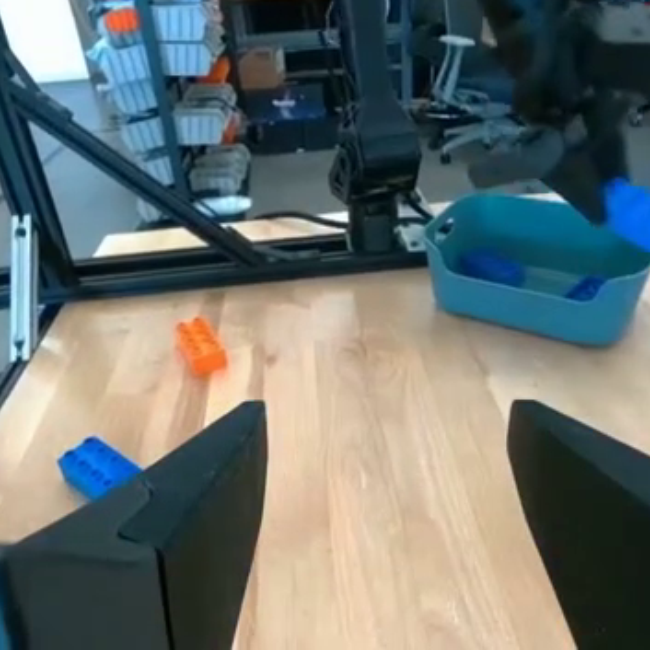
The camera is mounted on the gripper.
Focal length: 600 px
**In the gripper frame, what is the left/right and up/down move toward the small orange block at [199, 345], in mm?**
left: 130 millimeters and down: 155 millimeters

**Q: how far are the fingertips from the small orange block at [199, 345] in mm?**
449 millimeters

